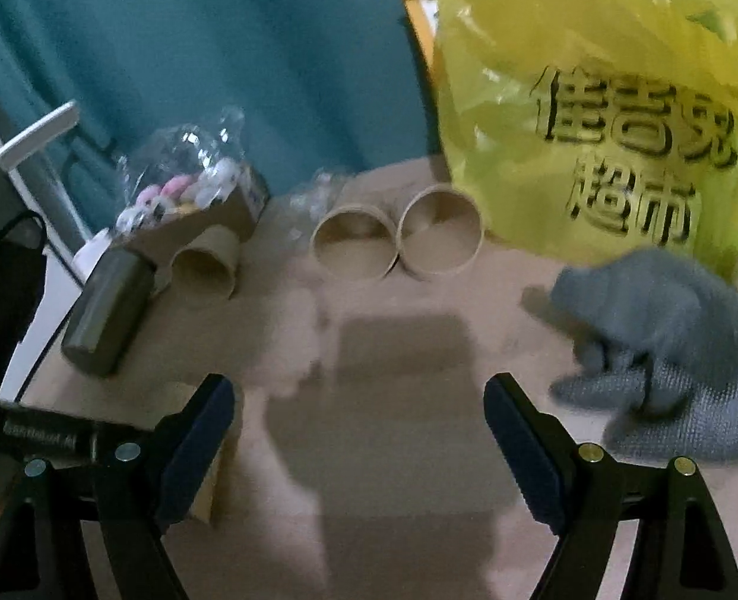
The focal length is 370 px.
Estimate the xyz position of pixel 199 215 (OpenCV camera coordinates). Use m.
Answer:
(-0.215, -0.105, 0.419)

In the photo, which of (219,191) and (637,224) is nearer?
(637,224)

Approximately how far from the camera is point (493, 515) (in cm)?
15.3

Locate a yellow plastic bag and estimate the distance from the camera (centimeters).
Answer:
[614,132], 19.2 centimeters

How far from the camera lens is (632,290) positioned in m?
0.153

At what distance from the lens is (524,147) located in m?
0.249

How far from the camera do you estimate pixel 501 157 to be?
266 mm

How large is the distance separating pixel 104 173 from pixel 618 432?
2.341ft

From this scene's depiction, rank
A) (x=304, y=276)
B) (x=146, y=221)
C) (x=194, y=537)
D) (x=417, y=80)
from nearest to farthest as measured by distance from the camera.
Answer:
1. (x=194, y=537)
2. (x=304, y=276)
3. (x=417, y=80)
4. (x=146, y=221)

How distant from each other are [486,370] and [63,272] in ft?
2.292

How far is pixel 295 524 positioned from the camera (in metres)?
0.180

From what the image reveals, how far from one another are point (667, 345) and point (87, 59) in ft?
2.385

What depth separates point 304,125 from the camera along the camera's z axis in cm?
46.9

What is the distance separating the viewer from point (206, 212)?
41.7cm

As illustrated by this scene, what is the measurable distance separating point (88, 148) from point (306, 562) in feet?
2.087

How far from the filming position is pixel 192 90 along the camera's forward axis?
1.365 ft

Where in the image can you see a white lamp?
[38,138]

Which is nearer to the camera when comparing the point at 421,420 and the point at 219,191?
the point at 421,420

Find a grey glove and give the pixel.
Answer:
[673, 351]

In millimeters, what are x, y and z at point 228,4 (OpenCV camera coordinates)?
(-183, -382, 335)
